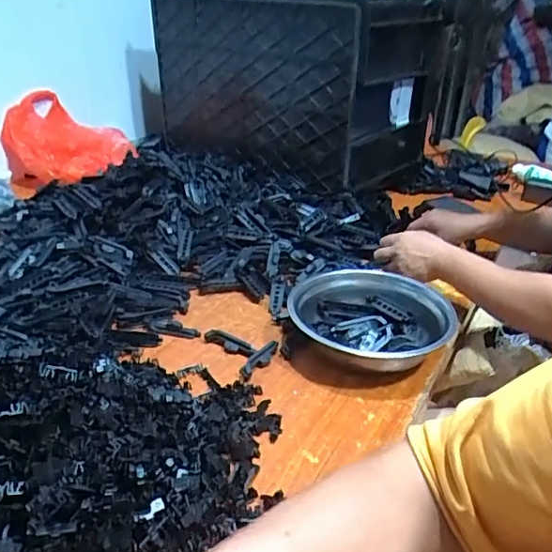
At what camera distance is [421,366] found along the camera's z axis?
64.6 cm

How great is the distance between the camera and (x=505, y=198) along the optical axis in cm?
130.0

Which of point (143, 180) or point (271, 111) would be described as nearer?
point (143, 180)

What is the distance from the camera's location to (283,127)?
3.892 ft

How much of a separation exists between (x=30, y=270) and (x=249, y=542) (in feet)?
1.938

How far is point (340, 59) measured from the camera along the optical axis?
1.077m

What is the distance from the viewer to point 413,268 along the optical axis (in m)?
0.802

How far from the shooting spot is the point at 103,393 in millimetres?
473

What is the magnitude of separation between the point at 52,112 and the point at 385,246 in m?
0.980

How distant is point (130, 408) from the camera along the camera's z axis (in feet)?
1.560

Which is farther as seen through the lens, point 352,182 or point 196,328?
point 352,182

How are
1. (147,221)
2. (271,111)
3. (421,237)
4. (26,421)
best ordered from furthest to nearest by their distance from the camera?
(271,111) > (147,221) > (421,237) > (26,421)

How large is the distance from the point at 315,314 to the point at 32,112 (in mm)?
953

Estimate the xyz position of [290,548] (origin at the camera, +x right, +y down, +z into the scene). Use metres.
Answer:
(0.008, 0.149, 0.288)

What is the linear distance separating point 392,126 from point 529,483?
107.0 cm

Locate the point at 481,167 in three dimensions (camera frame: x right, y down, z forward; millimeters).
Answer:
(537, -284, 1362)

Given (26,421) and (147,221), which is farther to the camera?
(147,221)

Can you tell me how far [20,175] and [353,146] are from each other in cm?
77.9

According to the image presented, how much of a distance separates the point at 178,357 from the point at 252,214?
1.207ft

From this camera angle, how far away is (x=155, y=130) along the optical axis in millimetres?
1685

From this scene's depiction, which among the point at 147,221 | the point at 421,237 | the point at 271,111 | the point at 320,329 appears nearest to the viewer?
the point at 320,329

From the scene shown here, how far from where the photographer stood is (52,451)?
415 mm

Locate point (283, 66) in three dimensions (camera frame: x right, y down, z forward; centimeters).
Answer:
(1.6, -47.3, 118.2)
